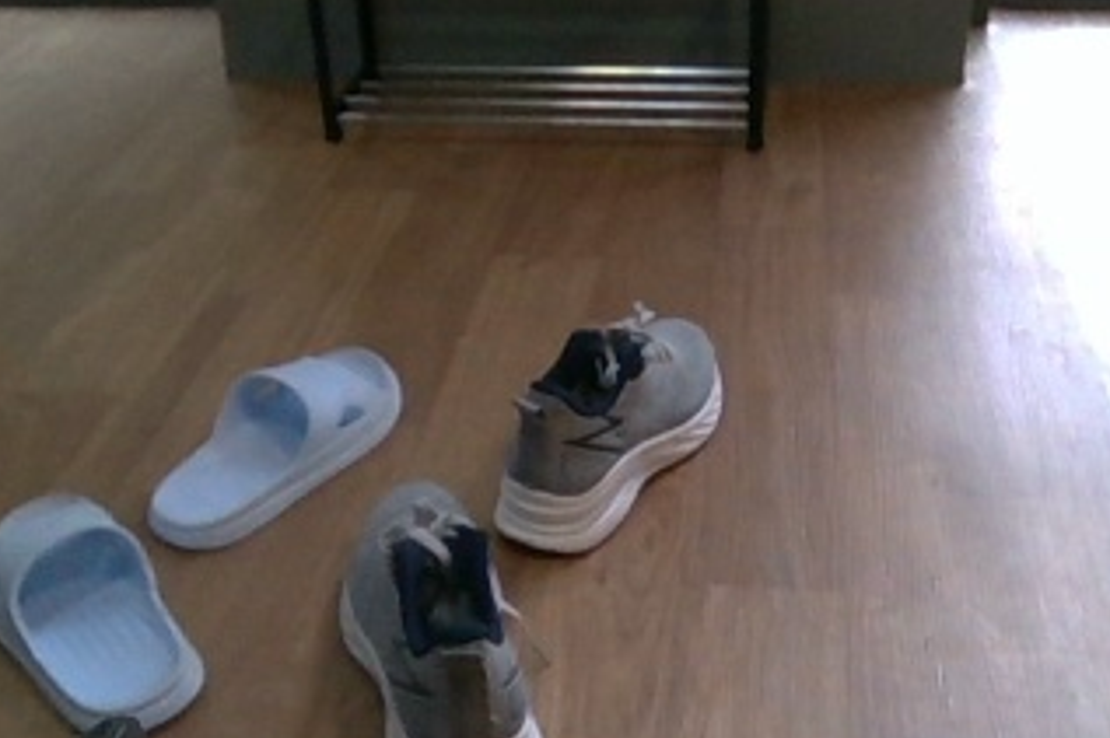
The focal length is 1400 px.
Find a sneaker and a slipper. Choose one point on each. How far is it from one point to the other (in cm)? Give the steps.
Sneaker: at (628, 403), depth ≈ 94.9 cm
Slipper: at (302, 421), depth ≈ 100.6 cm
Gap in the image plane ≈ 23.4 cm
Depth gap = 100.6 - 94.9 = 5.7 cm
Total distance = √(gap in the image plane² + depth gap²) = √(23.4² + 5.7²) = 24.1 cm
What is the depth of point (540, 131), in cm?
161.7
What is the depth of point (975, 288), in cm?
125.2
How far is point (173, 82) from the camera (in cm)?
179.6
